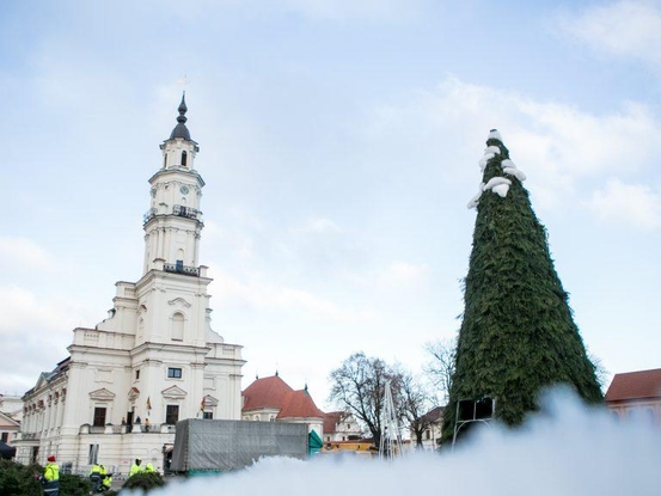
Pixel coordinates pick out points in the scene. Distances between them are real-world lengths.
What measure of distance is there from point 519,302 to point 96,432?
46.6 meters

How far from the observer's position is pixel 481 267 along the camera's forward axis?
41.5ft

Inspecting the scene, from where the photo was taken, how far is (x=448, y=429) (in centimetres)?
1167

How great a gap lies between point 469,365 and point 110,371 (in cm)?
4917

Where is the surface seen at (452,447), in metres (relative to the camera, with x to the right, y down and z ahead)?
(2.58, 4.23, 11.16)

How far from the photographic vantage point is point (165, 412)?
1913 inches

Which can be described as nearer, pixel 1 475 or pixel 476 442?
pixel 476 442

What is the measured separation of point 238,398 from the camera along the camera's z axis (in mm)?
56490

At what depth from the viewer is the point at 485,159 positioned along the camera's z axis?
14159 mm

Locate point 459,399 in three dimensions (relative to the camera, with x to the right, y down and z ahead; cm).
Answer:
(283, 334, 1160)

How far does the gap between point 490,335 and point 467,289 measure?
1790 mm

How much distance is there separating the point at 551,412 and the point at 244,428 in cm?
2203

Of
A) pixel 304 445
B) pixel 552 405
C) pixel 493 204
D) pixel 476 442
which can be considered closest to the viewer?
pixel 476 442

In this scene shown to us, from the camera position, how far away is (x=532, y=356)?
35.8ft

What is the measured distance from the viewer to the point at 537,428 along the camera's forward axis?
24.7 ft

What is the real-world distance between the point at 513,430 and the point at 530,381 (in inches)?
47.3

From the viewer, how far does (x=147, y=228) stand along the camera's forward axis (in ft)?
190

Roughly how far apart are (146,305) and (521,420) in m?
48.2

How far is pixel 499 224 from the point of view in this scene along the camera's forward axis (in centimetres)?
1268

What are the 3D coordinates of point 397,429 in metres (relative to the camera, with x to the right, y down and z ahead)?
(5.95, 16.21, 46.90)

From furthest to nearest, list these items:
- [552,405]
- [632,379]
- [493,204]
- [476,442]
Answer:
1. [632,379]
2. [493,204]
3. [552,405]
4. [476,442]

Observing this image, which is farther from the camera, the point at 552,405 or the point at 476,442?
the point at 552,405

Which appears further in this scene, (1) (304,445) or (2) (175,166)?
(2) (175,166)
